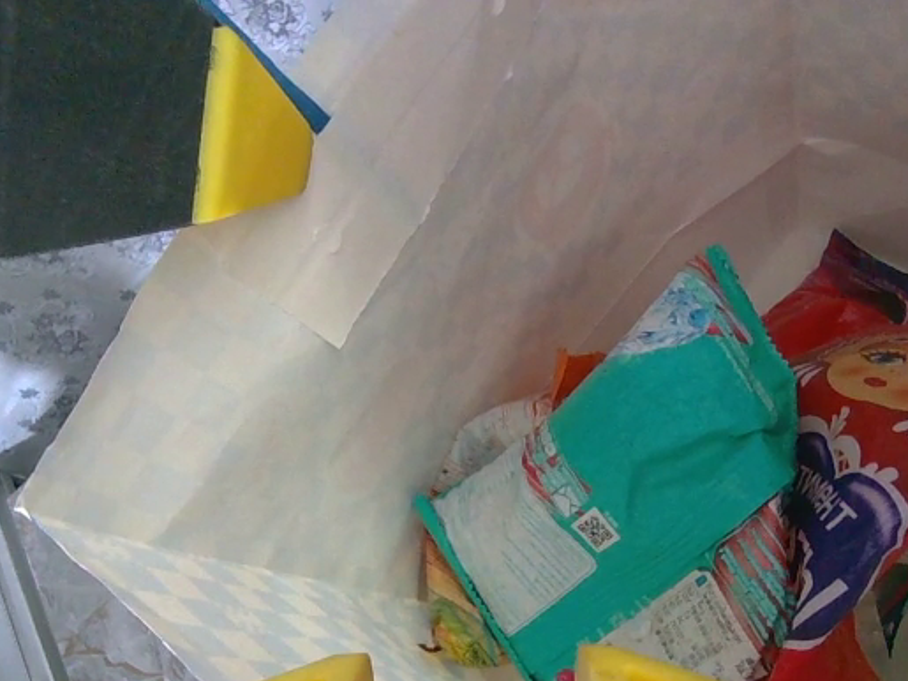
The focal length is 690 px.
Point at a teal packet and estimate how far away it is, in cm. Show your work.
Location: (584, 537)
Edge pixels: (492, 629), (795, 419)
Size in pixels = sqrt((795 - 492)^2 + (629 - 419)^2) = 369 px
True size ≈ 12.2 cm
Depth = focal length * true size / size in pixels = 690 * 12.2 / 369 = 22.8 cm
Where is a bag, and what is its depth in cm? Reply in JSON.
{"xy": [526, 157], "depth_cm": 22.4}
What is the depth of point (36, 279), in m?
0.50
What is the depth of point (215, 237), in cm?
15.4
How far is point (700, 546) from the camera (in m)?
0.20
